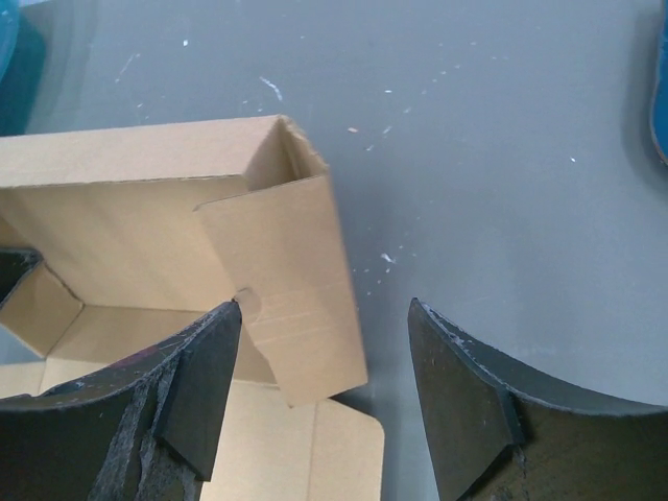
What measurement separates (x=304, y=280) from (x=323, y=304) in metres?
0.021

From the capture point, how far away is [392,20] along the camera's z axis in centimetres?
41.1

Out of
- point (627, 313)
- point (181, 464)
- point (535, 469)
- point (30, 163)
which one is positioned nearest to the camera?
point (535, 469)

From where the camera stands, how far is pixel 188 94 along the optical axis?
443 mm

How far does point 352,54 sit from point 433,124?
0.118 metres

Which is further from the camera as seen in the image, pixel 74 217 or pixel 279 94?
pixel 279 94

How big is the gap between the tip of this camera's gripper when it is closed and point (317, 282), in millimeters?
73

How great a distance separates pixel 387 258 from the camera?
343 millimetres

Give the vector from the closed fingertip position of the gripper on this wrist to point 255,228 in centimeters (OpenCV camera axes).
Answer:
(-3.4, -3.3, 4.9)

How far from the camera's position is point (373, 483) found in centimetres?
27.9

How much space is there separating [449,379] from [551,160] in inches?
11.84

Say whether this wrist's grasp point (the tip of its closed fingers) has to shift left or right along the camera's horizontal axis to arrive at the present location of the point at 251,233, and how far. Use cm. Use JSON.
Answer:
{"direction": "left", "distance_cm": 3.7}

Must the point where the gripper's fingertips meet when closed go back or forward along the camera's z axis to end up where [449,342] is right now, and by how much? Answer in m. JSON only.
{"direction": "back", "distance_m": 0.045}

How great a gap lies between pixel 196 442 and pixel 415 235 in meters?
0.270

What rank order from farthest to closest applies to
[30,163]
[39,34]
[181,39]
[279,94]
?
[39,34] > [181,39] > [279,94] > [30,163]

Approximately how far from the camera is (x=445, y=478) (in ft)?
0.339

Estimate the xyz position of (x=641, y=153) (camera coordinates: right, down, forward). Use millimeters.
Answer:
(244, -80, 321)

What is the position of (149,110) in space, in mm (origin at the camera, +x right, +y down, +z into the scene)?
(-204, -159, 449)

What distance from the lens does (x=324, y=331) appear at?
9.57 inches

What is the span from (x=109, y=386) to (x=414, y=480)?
27.8cm

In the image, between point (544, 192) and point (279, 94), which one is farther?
point (279, 94)

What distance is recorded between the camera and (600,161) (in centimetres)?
32.6

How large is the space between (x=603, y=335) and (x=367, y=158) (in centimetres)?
23.4

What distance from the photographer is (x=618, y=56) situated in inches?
13.69

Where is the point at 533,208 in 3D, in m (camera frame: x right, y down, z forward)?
(0.161, -0.037, 0.328)

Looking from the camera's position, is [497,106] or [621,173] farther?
[497,106]

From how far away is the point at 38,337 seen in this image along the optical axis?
34.8 cm
